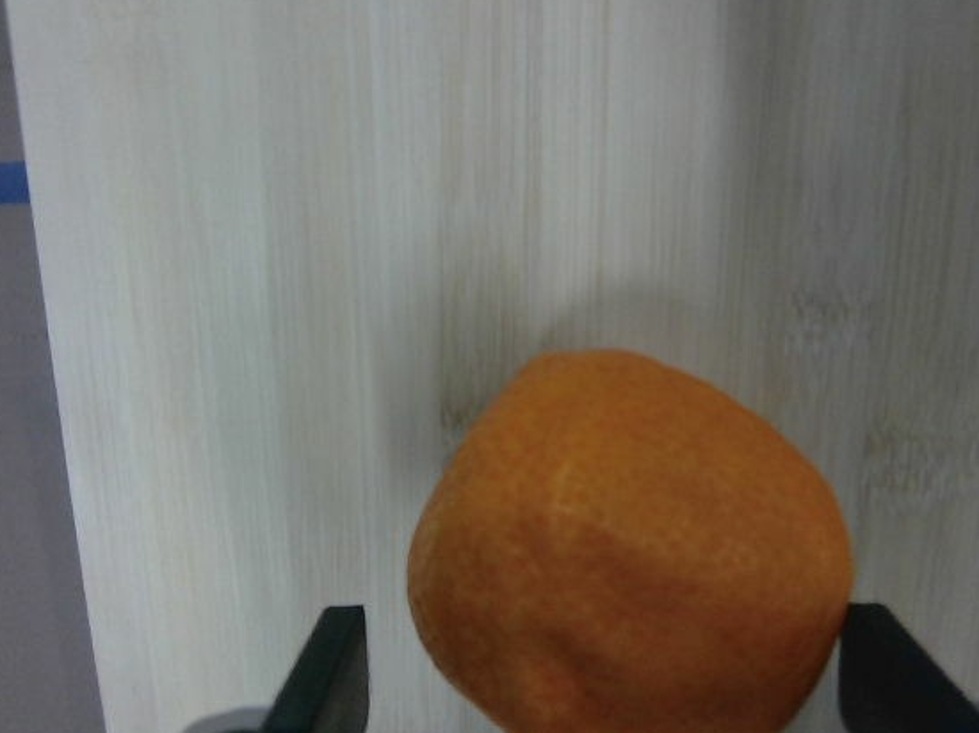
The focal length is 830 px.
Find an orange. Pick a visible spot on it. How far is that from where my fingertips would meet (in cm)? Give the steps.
Where the fingertips would meet: at (597, 630), depth ≈ 16.0 cm
Orange: at (629, 579), depth ≈ 12.0 cm
Forward = object depth - fingertip depth = 12.0 - 16.0 = -4.0 cm
Right of the fingertips ≈ 0.2 cm
Down from the fingertips ≈ -2.2 cm
Distance = sqrt(forward^2 + right^2 + down^2) = sqrt((-4.0)^2 + 0.2^2 + (-2.2)^2) = 4.6 cm
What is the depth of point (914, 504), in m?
0.180
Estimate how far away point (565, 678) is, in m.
0.125
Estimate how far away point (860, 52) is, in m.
0.159
